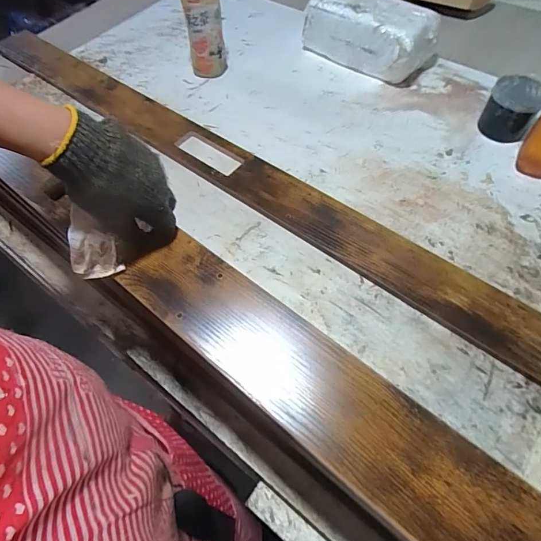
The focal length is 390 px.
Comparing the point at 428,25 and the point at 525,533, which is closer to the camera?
the point at 525,533

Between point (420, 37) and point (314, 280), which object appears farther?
point (420, 37)

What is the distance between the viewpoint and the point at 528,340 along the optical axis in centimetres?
48.3

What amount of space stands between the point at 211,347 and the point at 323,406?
0.352ft

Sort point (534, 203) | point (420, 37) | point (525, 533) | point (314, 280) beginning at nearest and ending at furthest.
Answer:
point (525, 533) → point (314, 280) → point (534, 203) → point (420, 37)

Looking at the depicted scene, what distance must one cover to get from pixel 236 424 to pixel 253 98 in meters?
0.602

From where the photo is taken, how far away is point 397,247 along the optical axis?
55.3 centimetres

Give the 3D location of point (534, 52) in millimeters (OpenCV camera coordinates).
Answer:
(564, -468, 833)

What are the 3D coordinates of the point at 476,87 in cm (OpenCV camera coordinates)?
(39.3, -35.2, 74.6)

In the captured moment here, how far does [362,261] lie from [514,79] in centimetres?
42.3

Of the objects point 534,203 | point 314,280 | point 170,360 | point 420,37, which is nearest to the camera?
point 170,360

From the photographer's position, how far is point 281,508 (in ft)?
1.367

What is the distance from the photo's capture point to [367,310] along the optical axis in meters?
0.518

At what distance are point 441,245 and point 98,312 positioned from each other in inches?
19.15

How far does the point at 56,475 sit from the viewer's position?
206 mm

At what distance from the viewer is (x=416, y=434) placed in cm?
31.4

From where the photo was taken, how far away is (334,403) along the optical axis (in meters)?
0.327

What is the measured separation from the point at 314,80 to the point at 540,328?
59.3 cm

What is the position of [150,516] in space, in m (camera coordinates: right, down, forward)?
(-0.076, 0.155, 0.253)

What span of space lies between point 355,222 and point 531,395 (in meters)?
0.296

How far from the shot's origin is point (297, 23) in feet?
2.896

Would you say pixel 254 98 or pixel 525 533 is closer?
pixel 525 533

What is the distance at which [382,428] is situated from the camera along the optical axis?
0.317 m
